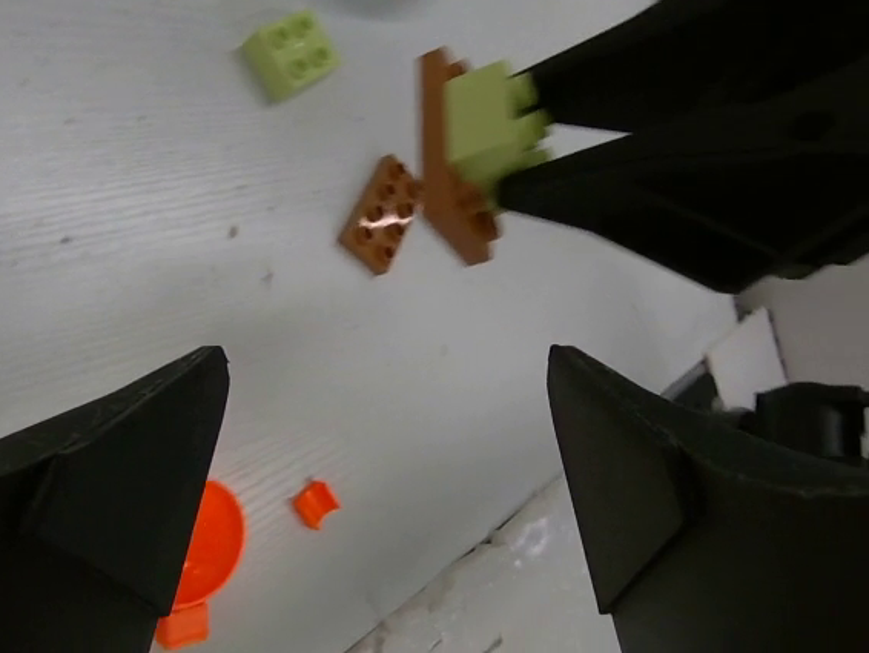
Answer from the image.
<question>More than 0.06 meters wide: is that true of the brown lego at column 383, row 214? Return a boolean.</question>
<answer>false</answer>
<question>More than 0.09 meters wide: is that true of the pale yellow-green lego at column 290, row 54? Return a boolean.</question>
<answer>false</answer>
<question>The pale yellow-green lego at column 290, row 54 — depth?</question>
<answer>The pale yellow-green lego at column 290, row 54 has a depth from the camera of 0.292 meters.</answer>
